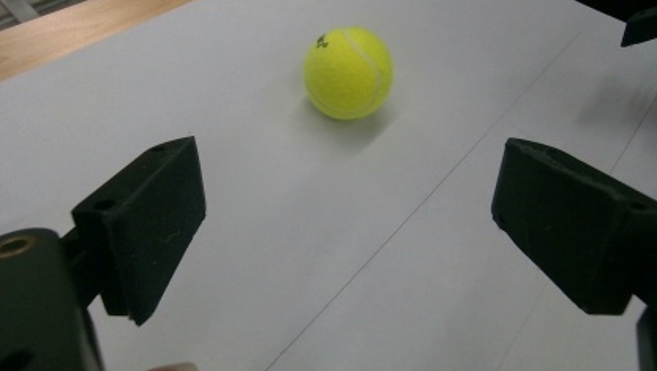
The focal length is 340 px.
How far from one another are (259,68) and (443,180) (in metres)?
0.18

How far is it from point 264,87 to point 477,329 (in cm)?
23.5

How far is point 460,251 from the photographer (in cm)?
22.6

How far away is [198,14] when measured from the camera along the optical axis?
32.9 cm

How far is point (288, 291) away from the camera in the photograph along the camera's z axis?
0.20 metres

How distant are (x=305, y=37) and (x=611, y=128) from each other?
291 mm

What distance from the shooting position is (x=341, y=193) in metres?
0.24

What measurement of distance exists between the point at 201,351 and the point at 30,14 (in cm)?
174.3

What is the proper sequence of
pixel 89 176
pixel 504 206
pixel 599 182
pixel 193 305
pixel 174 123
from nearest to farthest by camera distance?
pixel 599 182
pixel 504 206
pixel 193 305
pixel 89 176
pixel 174 123

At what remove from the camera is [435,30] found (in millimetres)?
356

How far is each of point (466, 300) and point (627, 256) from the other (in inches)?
6.25

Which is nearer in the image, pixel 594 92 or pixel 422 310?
pixel 422 310

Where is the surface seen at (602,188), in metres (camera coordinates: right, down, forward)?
(0.053, 0.001, 0.066)

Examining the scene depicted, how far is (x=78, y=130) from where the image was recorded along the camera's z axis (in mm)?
246

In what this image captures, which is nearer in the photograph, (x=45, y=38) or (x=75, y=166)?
(x=75, y=166)

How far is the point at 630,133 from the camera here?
0.30 metres

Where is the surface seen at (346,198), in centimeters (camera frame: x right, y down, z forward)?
(1.3, 0.9, 23.9)

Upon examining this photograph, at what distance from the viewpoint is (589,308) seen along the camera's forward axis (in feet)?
0.23

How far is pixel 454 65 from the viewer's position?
0.33m

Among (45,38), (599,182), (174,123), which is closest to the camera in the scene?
(599,182)

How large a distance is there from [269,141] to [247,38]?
12.3 cm

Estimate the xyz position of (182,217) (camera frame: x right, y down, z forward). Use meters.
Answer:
(-0.037, 0.008, 0.086)

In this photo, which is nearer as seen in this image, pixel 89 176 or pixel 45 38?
pixel 89 176
